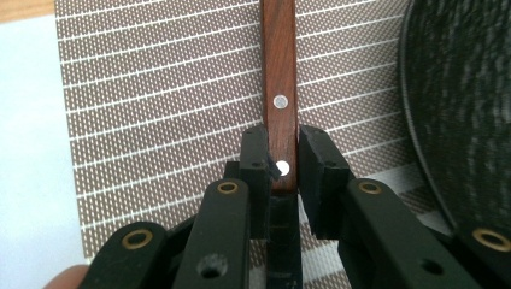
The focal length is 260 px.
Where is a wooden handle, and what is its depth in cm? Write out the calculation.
Location: (274, 90)
Opposite edges: (262, 97), (295, 96)
Apparent span = sqrt((295 - 262)^2 + (97 - 96)^2) = 33 px
Real span ≈ 1.2 cm
Distance from the camera = focal length * real span / apparent span = 260 * 1.2 / 33 = 9.5 cm
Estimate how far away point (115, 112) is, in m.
0.12
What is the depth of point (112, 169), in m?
0.11
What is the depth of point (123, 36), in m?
0.13
